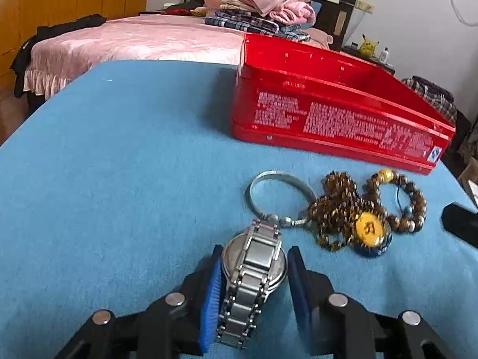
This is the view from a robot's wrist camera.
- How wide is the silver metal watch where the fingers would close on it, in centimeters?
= 2.5
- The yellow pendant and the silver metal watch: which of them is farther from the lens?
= yellow pendant
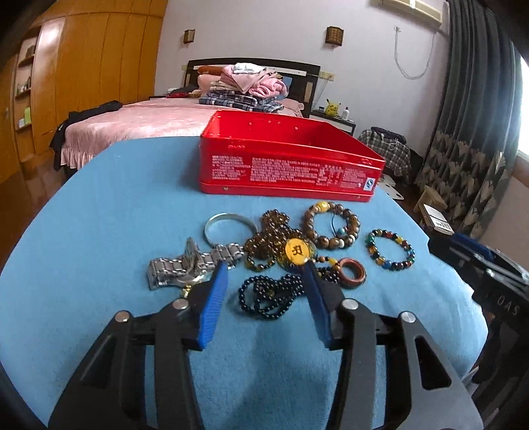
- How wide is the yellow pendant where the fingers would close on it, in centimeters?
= 2.2
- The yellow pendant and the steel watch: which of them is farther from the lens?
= yellow pendant
